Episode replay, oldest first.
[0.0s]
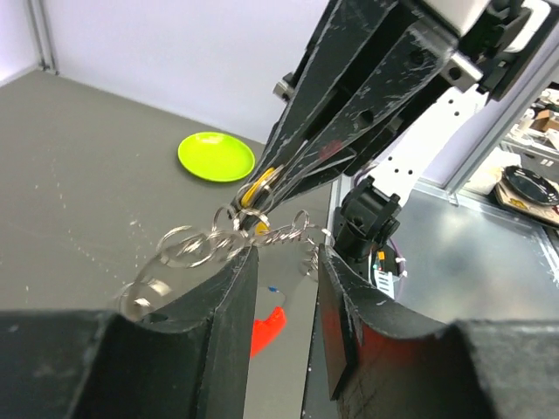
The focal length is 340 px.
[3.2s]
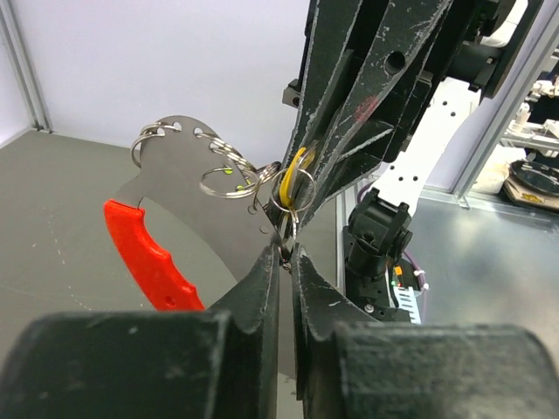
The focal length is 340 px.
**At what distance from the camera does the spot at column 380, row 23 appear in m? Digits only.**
0.137

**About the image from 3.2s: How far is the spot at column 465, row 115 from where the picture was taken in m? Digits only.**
0.457

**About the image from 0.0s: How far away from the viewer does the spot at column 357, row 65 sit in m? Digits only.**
0.158

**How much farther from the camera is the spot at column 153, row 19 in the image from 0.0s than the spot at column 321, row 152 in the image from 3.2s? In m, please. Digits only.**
0.565

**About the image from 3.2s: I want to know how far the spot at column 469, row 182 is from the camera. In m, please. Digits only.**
0.786

